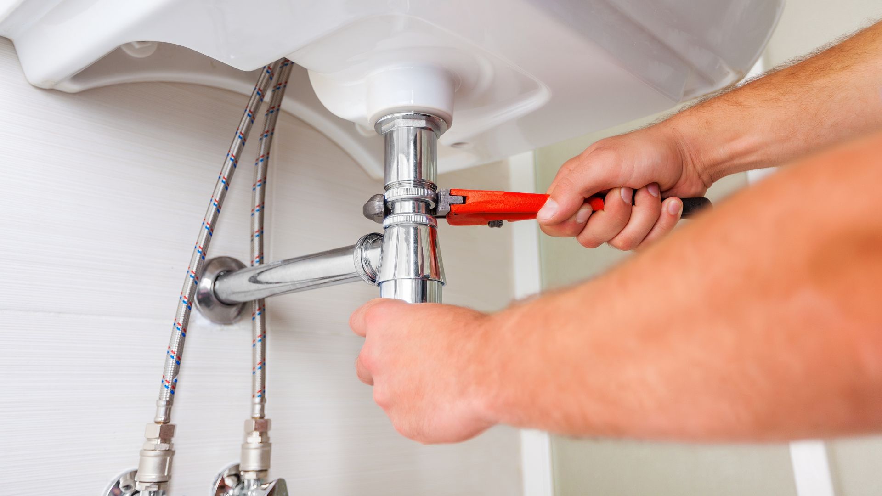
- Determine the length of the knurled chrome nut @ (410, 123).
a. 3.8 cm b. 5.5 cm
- b
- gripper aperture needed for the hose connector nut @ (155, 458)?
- 2.4 cm
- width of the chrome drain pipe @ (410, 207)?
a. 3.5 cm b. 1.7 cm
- a
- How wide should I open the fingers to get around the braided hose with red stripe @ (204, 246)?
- 1.0 cm
